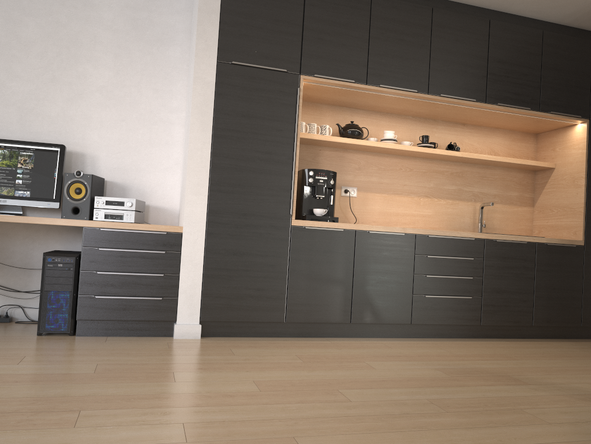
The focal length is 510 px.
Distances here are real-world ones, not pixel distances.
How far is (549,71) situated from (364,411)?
3.52 m

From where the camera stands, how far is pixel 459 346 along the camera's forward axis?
376 centimetres

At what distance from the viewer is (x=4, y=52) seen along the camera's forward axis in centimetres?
370

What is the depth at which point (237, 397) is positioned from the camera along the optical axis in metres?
2.25

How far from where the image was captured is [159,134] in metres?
4.00

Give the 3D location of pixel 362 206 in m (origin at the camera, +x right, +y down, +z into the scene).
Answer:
(0.58, -0.13, 4.46)

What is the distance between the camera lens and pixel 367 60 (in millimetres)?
3863

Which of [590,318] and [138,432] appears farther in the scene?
[590,318]

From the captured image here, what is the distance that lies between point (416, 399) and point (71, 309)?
2209 mm

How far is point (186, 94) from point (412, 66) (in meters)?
1.78

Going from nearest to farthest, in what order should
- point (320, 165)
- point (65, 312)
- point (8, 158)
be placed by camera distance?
point (65, 312) < point (8, 158) < point (320, 165)

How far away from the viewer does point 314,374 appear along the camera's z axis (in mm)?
2715

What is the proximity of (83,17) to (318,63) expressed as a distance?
1.81 metres

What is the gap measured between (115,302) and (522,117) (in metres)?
3.59

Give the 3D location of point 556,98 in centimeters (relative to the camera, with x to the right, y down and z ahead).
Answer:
(221, -104, 434)

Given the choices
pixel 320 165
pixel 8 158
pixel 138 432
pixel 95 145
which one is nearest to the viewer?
pixel 138 432

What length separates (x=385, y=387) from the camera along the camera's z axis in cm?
255

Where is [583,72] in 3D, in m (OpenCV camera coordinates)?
(2.49, -1.29, 4.42)

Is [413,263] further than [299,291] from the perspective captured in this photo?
Yes

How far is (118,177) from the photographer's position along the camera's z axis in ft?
12.8

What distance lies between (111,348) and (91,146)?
5.33ft

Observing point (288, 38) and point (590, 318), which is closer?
point (288, 38)

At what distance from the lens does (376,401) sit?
2.31 m
